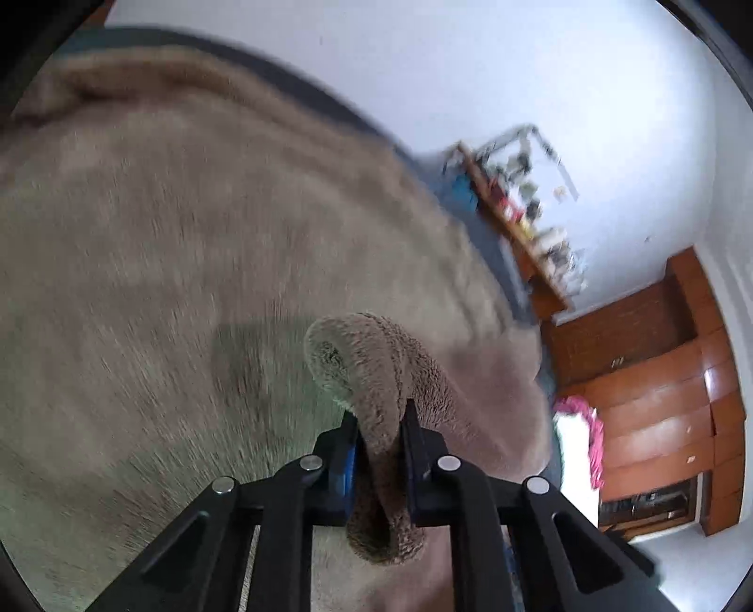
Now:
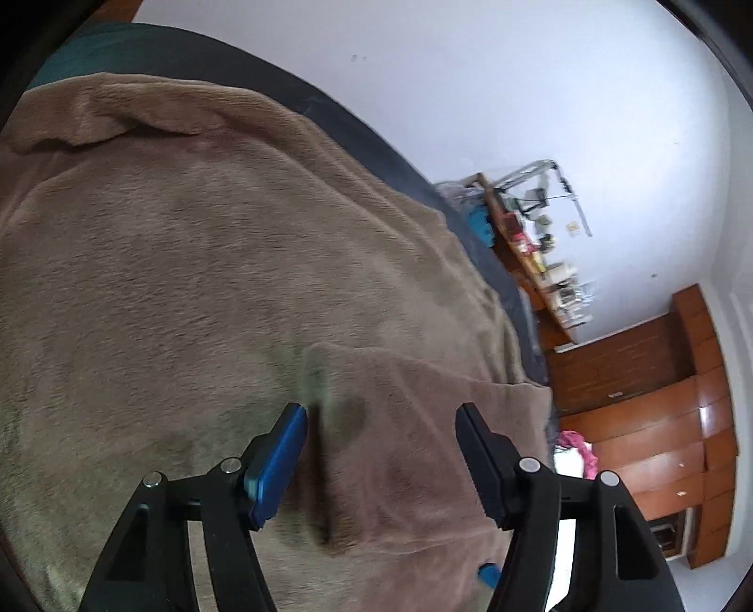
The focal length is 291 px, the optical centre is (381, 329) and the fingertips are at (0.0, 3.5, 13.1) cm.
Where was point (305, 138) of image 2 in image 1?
[243, 86]
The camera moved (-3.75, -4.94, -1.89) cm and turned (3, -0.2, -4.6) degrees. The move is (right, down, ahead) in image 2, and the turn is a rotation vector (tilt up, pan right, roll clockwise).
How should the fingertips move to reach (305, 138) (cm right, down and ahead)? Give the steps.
Same point in image 1: (243, 86)
Lens distortion: too large to triangulate
Depth ~ 17.7 cm
Right of the camera ~ -5.7 cm
Down from the camera ~ -14.3 cm
From the fingertips = (right, down, depth) - fingertips = (-5.7, -14.3, 17.7) - (0.0, 3.5, 13.1) = (-5.7, -17.8, 4.6) cm
If I closed now, would that point be between the fingertips? no
